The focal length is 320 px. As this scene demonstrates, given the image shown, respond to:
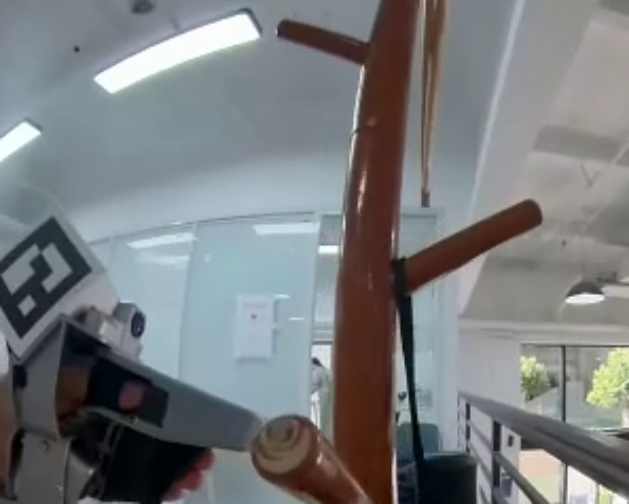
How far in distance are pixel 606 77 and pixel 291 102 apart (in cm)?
266.5

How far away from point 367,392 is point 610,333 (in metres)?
5.912

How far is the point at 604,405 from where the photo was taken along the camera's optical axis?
11.272ft

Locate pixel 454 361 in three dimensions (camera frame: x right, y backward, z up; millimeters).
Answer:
(905, -1934, -715)

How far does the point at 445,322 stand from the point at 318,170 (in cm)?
164.5

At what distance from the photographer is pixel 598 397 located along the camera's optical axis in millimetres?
3544

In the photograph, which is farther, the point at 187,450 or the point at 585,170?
the point at 585,170

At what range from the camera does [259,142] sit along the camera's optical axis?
3.227m

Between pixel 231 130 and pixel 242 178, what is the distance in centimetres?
62.0

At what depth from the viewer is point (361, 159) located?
0.192m

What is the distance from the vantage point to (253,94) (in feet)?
9.971

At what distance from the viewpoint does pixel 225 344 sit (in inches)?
102.84

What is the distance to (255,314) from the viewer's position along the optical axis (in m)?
2.605

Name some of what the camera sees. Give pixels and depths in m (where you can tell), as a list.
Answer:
- black umbrella [443, 500]
- thin black cord [407, 369]
- wooden coat rack [371, 261]: 0.168 m

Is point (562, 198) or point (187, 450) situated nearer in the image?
point (187, 450)

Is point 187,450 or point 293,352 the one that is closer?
point 187,450

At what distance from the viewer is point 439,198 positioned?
2.437 m

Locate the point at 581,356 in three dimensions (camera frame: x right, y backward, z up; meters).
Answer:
(4.414, -3.929, -1.586)
